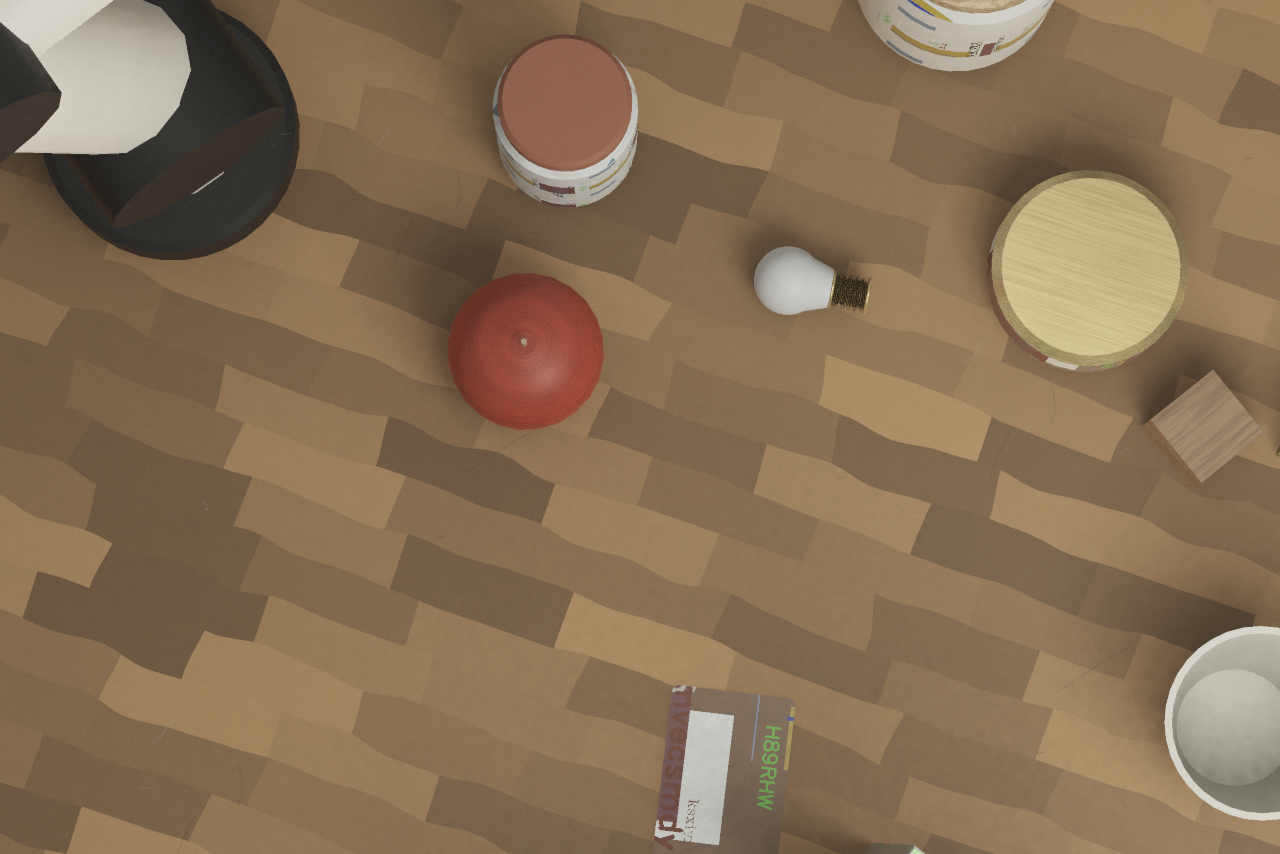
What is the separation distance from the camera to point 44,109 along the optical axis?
5.109 feet

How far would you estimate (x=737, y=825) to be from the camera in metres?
1.967

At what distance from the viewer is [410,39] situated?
6.553 feet

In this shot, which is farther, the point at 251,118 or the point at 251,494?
the point at 251,494

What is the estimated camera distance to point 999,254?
1.956m

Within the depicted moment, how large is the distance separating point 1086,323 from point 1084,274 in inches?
0.84

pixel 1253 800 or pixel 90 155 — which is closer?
pixel 90 155

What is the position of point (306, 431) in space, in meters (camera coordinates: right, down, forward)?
(-0.145, 0.002, 1.982)

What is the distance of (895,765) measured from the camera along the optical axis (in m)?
1.970

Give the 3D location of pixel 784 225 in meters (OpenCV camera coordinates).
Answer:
(0.063, -0.088, 1.991)

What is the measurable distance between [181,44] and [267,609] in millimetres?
295

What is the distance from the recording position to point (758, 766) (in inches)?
77.53

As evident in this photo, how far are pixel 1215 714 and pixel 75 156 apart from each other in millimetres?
551

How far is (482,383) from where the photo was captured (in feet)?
6.332

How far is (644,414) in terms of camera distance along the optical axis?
1983mm

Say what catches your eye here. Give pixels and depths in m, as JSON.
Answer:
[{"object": "cube", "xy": [1202, 429], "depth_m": 1.949}, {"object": "jar", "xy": [566, 120], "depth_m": 1.883}]

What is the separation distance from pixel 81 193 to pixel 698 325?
27.4 cm
